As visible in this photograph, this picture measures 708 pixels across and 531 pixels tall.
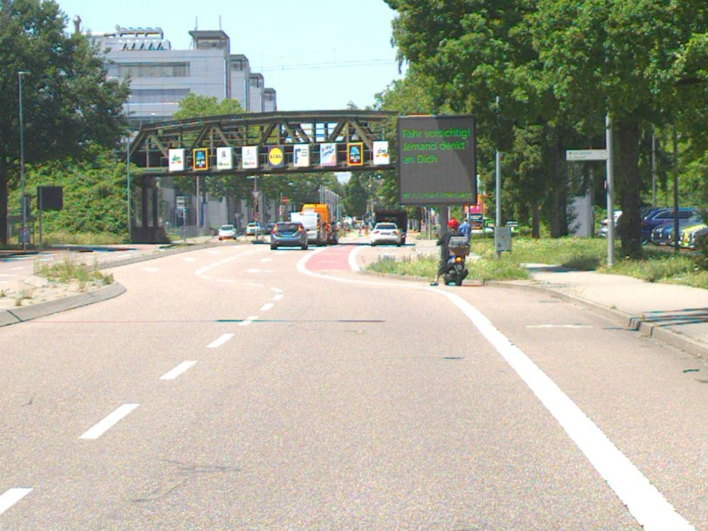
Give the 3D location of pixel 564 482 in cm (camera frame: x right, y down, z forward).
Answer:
(121, 124, 1478)

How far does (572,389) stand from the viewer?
72.9 feet

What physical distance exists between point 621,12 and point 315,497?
39642 millimetres

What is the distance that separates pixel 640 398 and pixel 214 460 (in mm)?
6267

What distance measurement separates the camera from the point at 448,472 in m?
15.3

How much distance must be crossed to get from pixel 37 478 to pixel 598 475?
3.29m

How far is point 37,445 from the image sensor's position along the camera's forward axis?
1670cm

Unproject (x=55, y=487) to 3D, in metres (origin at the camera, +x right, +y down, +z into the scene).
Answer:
(-1.64, 1.22, 14.19)

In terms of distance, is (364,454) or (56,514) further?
(364,454)

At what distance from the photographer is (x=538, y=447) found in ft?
55.3

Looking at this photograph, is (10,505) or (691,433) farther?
(691,433)

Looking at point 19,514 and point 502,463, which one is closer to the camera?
point 19,514

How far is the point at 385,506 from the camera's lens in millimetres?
13567

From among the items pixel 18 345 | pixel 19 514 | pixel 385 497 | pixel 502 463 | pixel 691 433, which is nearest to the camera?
pixel 19 514

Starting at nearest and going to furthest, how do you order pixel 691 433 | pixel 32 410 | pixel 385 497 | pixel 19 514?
pixel 19 514, pixel 385 497, pixel 691 433, pixel 32 410

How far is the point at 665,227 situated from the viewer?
246ft

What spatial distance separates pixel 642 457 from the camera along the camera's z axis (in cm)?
1628

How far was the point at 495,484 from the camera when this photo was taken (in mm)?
14651

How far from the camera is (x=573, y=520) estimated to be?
13.1 meters

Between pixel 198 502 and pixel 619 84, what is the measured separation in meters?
39.8

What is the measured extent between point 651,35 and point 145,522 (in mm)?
41007

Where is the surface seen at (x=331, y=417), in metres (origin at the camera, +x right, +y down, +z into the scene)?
(-0.17, 1.12, 19.15)

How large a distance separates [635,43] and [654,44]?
1.31 ft
